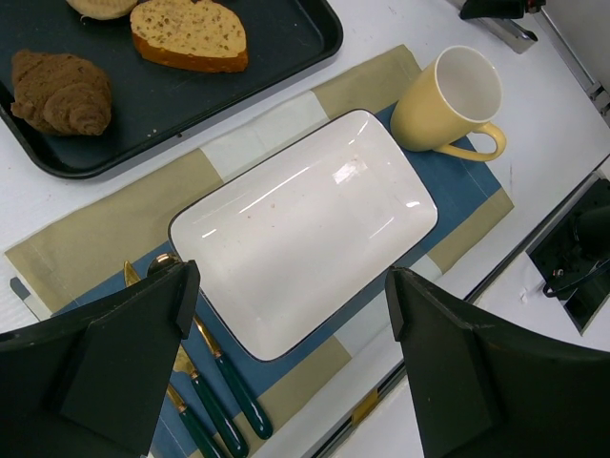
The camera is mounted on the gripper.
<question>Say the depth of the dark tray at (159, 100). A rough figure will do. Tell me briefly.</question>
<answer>About 36 cm from the camera.</answer>
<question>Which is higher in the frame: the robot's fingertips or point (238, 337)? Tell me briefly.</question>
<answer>In the frame, the robot's fingertips appear higher than point (238, 337).</answer>
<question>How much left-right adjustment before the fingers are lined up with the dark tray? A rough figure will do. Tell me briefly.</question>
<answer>About 14 cm to the left.</answer>
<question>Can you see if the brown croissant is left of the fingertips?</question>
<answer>Yep.</answer>
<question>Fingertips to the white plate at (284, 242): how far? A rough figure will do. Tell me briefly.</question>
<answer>21 cm.</answer>
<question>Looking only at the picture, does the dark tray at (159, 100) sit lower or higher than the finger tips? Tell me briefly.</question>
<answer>In the picture, the dark tray at (159, 100) appears higher than the finger tips.</answer>
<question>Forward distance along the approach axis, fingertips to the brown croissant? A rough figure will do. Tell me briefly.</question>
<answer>About 18 cm, forward only.</answer>
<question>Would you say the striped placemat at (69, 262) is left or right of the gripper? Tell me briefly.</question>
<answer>Left, no doubt.</answer>
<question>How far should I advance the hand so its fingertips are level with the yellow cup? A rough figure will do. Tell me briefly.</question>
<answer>29 cm in the pointing direction.</answer>
